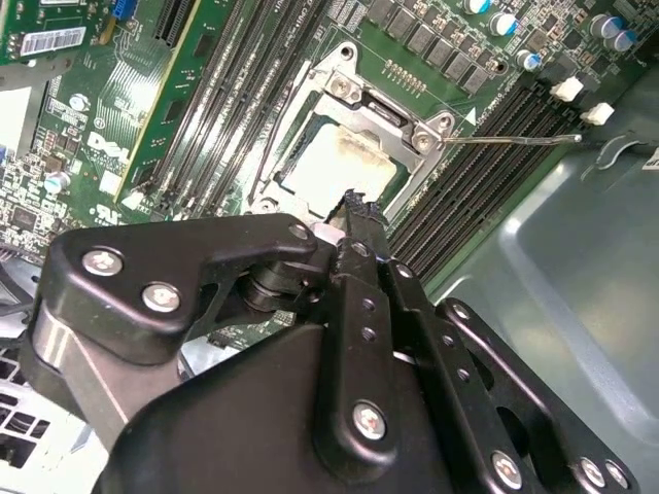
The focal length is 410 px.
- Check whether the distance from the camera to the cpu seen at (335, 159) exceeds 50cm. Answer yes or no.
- No
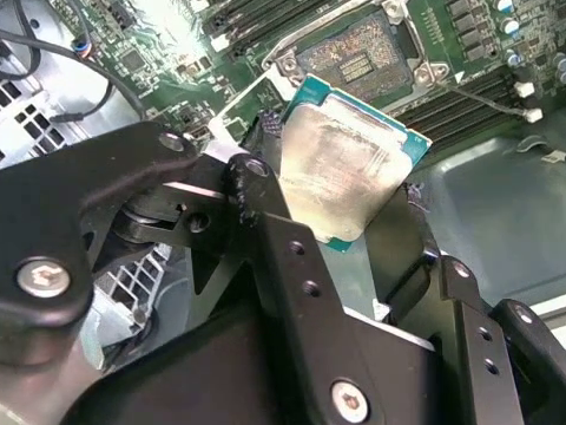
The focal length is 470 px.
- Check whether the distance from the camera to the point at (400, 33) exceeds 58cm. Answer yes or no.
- No
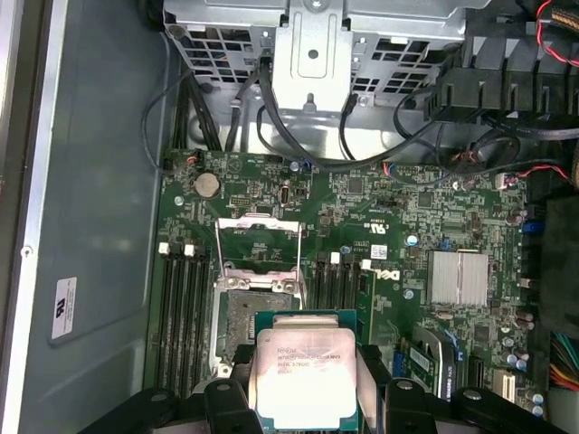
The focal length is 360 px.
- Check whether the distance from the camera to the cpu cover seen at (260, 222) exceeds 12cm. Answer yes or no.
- Yes
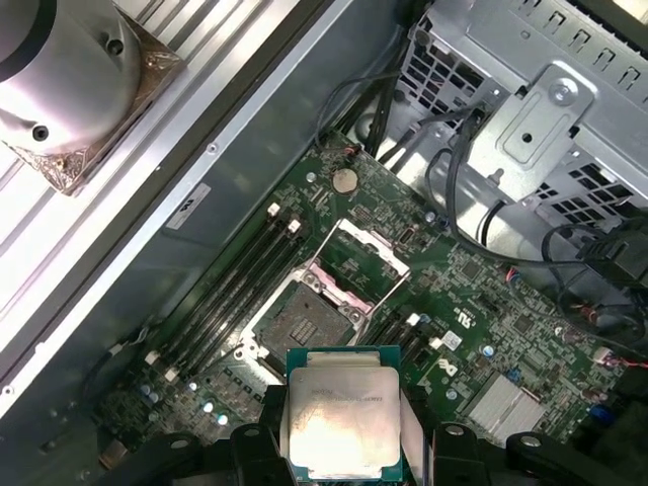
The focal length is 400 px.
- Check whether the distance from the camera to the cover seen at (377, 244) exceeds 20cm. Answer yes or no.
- Yes
